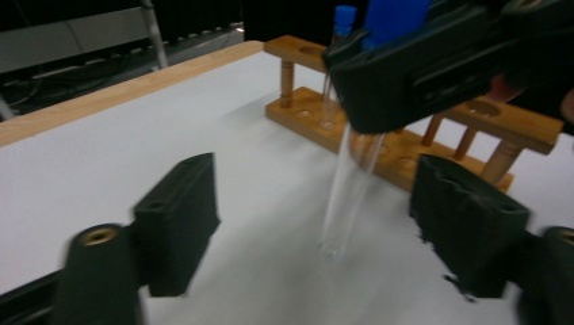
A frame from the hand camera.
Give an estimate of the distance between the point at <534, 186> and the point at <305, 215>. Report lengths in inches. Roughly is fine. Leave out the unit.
8
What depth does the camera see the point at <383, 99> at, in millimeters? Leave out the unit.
80
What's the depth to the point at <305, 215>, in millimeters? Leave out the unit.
237
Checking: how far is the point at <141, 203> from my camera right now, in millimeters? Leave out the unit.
69
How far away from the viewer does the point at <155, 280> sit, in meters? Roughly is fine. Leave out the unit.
0.07
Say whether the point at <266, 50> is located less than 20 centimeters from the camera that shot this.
No
